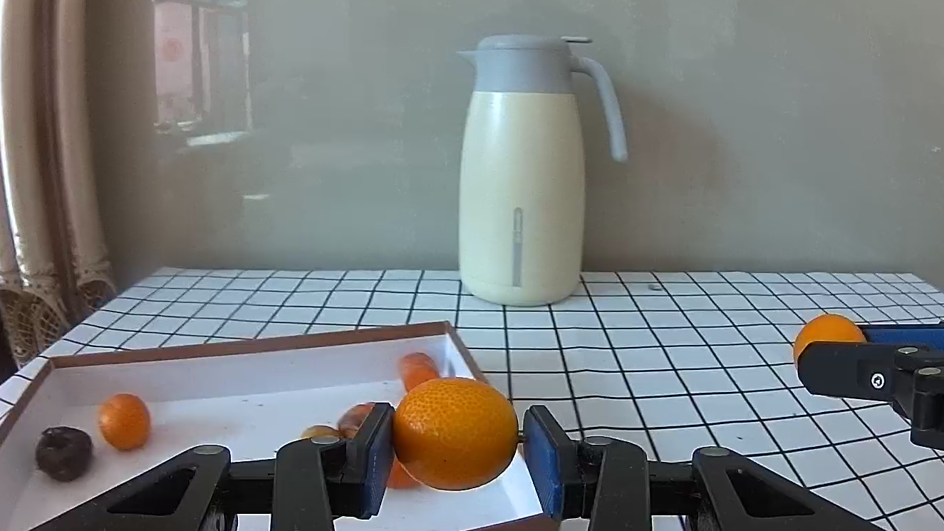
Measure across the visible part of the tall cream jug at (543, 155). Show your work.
Physical size ≈ 26.9 cm
Endpoints: (541, 305), (545, 35)
Apparent size = sqrt((545 - 541)^2 + (305 - 35)^2) = 270 px
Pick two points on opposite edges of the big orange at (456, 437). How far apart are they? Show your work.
Physical size ≈ 3.0 cm
Endpoints: (456, 378), (456, 490)
Apparent size = 490 - 378 = 112 px
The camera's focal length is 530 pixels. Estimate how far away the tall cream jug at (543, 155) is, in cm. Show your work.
Depth = focal length * physical size / apparent size = 530 * 26.9 / 270 = 52.8 cm
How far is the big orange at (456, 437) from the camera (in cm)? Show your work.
Depth = focal length * physical size / apparent size = 530 * 3.0 / 112 = 14.2 cm
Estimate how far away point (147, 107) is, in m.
0.616
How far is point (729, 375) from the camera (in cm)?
41.0
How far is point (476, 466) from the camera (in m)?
0.131
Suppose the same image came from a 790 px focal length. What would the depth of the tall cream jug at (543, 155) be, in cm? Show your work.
Depth = focal length * physical size / apparent size = 790 * 26.9 / 270 = 78.7 cm
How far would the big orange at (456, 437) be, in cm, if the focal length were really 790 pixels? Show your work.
Depth = focal length * physical size / apparent size = 790 * 3.0 / 112 = 21.2 cm
